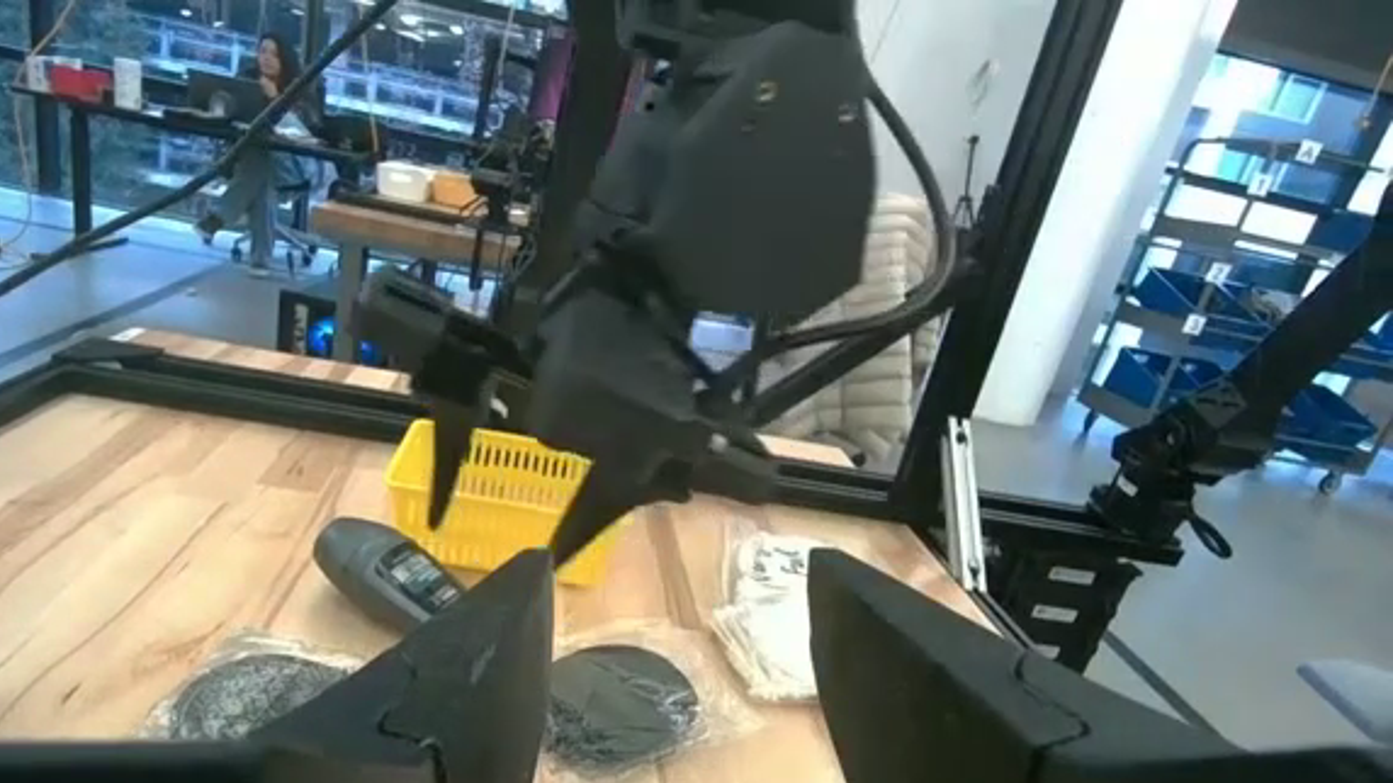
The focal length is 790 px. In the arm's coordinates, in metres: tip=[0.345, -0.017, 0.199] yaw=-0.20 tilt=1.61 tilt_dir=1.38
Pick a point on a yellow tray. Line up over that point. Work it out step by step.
Yellow tray: at (521, 477)
Where the gripper would land: below the picture
Gap right in the picture ≈ -0.054 m
Gap up in the picture ≈ 0.400 m
Picture right, in the arm's axes = (cos(yaw), sin(yaw)) = (cos(-0.20), sin(-0.20)) = (0.980, -0.199)
Picture up, in the arm's axes = (-sin(yaw), cos(yaw)) = (0.199, 0.980)
Move = gap right × picture right + gap up × picture up = -0.054 × (0.980, -0.199) + 0.400 × (0.199, 0.980) = (0.027, 0.403) m
Goal = tip + move = (0.345, -0.017) + (0.027, 0.403) = (0.372, 0.386) m
Length of the move = √(0.027² + 0.403²) = 0.404 m
Lined up before the move (within 0.02 m)? 0.404 ≥ 0.02, so no
